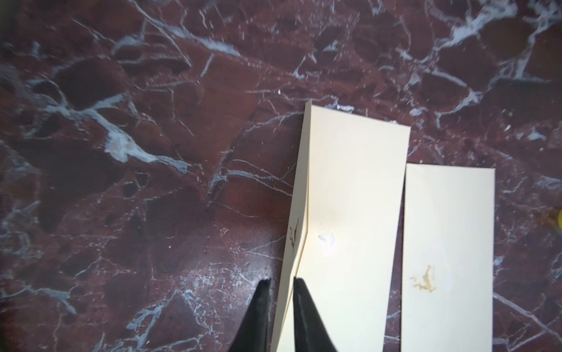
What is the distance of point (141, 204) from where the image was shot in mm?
162

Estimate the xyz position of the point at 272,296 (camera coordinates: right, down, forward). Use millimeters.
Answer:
(-7, 102, 177)

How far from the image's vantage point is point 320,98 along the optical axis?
187 millimetres

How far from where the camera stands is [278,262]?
0.18m

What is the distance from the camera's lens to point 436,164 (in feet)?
0.68

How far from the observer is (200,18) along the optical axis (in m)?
0.17

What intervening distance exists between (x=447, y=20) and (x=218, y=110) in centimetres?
25.7

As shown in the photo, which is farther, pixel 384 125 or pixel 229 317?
pixel 384 125

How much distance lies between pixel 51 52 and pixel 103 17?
0.155 feet

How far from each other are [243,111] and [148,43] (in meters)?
0.09

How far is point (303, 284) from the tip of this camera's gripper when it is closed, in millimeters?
14

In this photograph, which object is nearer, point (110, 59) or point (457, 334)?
point (110, 59)

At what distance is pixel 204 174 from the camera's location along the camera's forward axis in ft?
0.56

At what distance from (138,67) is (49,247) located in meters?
0.15

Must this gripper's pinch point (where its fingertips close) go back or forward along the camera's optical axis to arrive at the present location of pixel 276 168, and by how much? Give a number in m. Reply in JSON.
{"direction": "forward", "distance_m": 0.084}

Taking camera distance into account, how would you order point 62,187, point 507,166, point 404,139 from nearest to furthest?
1. point 62,187
2. point 404,139
3. point 507,166

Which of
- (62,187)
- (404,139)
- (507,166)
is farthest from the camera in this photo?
(507,166)

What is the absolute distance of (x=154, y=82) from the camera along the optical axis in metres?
0.17

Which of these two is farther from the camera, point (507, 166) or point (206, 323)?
point (507, 166)

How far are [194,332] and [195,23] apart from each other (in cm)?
24.8

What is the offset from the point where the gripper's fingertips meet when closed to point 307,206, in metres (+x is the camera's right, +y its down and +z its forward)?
(0.024, -0.025, 0.080)

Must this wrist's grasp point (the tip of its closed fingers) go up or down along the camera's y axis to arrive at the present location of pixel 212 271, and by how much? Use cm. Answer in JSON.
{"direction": "down", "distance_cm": 2.7}

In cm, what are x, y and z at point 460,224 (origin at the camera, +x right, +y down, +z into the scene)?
(19.0, 4.9, 20.7)

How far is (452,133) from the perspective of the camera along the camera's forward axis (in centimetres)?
20.9

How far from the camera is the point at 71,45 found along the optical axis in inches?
6.15

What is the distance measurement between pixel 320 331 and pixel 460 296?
0.24 m

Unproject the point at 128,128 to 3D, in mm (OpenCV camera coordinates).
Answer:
(-124, -36, 162)
